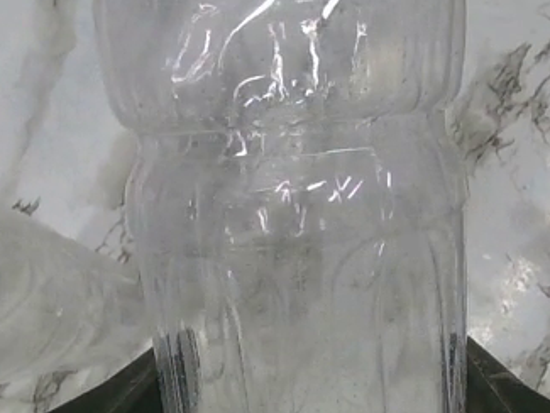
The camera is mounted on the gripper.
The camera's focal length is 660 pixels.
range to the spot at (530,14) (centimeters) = 41.2
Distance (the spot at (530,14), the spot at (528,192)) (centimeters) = 11.3
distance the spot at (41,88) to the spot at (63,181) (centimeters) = 5.5
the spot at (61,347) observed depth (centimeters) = 26.7
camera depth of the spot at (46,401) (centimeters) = 37.2
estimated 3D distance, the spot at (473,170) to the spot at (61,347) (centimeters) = 25.3
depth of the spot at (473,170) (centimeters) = 39.5
